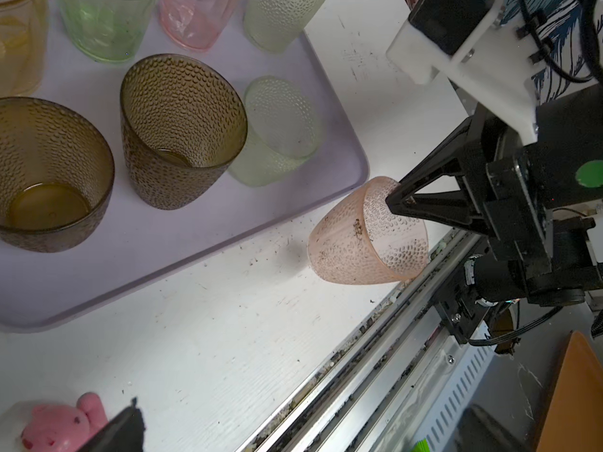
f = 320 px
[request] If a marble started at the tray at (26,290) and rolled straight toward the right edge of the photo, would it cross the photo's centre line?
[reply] Yes
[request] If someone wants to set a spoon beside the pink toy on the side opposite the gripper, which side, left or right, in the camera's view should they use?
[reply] Left
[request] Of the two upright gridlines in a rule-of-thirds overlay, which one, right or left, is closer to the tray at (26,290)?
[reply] Left
